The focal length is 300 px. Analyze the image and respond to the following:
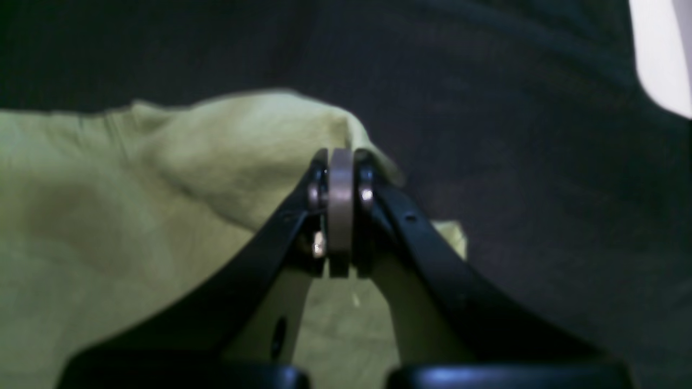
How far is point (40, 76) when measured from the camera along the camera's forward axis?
0.631 feet

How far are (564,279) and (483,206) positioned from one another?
2.98 inches

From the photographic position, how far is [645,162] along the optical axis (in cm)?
22.4

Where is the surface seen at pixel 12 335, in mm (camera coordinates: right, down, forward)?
(-179, 75, 154)

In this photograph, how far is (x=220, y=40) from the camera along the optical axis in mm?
207

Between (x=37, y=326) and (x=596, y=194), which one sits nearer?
(x=37, y=326)

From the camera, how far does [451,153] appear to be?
21.1cm

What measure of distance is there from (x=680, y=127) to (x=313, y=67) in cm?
29.4

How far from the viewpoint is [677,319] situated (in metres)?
0.207

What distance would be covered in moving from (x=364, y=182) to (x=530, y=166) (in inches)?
6.98

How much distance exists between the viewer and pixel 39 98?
0.624ft

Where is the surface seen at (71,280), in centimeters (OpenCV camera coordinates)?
(-15.3, 4.7, 16.2)

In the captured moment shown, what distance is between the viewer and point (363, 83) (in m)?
0.212

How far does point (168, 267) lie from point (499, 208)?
21.3 cm

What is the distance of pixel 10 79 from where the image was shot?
190 mm

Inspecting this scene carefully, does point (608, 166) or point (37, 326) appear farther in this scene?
point (608, 166)

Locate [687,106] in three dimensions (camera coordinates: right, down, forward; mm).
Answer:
(278, -72, 236)

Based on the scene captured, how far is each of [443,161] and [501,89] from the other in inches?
2.92

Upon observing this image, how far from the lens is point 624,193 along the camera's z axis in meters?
0.219

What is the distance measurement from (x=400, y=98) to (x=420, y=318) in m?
0.178
